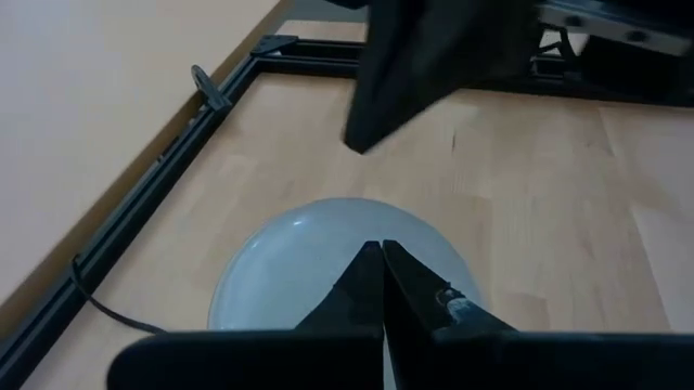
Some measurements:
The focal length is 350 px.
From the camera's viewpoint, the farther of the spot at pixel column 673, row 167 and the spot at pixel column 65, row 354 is the spot at pixel column 673, row 167.
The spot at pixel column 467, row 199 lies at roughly 0.327 metres from the camera.
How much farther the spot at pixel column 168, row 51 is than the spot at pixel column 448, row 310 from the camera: 0.417 metres.
